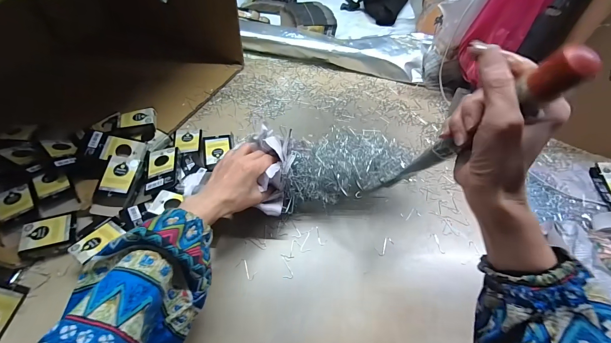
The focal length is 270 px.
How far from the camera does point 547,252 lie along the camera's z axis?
22.3 cm

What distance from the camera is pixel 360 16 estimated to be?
91.3cm

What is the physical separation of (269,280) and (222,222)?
0.422ft

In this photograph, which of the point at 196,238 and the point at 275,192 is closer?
the point at 196,238

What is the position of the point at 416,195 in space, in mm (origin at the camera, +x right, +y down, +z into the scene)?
(207, 44, 512)

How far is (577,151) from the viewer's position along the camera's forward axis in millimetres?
591

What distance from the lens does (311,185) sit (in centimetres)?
44.5

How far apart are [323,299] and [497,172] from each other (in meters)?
0.288

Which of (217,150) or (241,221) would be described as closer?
(241,221)

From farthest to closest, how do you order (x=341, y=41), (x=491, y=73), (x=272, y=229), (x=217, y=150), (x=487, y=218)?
(x=341, y=41), (x=217, y=150), (x=272, y=229), (x=487, y=218), (x=491, y=73)

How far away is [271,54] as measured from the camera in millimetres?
768

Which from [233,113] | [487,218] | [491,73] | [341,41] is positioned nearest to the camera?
[491,73]

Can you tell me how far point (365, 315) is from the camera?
0.387 m

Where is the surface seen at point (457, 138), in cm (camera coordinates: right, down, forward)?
(13.9, -3.0, 24.9)

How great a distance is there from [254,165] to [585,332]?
37.1 cm

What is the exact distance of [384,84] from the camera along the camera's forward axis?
27.92 inches

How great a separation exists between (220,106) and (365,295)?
0.503 meters

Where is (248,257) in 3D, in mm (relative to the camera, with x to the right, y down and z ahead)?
(-90, 138, 435)

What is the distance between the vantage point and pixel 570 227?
0.438 m

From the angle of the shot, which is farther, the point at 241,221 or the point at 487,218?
the point at 241,221

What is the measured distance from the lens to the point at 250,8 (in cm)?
91.0

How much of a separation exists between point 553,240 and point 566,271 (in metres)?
0.289

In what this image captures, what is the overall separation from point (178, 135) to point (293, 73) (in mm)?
341
